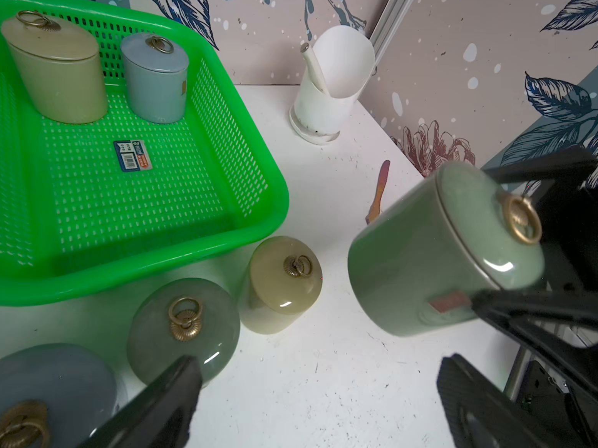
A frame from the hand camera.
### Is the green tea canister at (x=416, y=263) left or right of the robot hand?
Right.

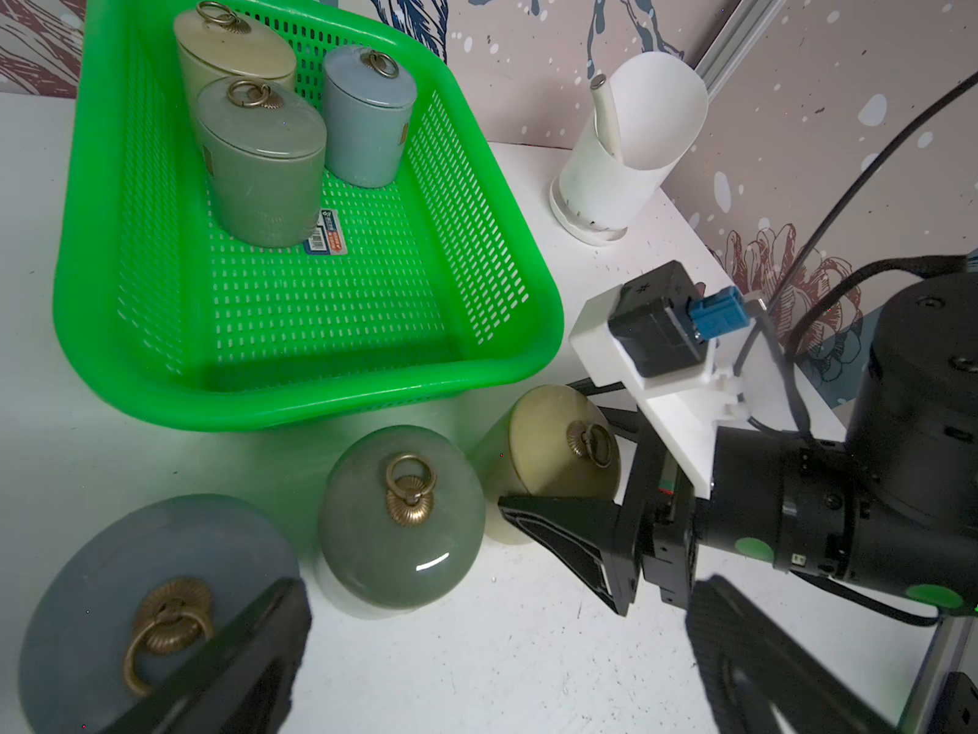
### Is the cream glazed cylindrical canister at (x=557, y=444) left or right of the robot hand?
Right.

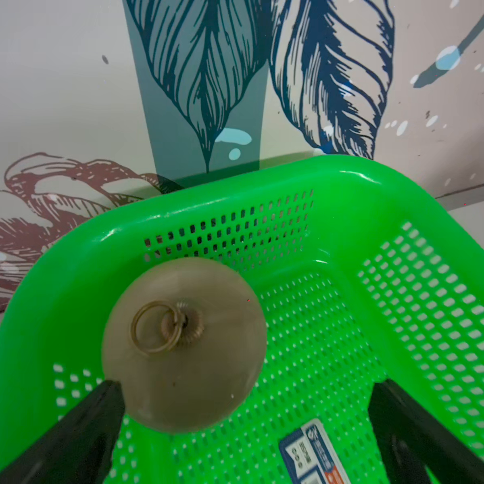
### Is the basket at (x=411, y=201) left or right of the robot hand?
Right.

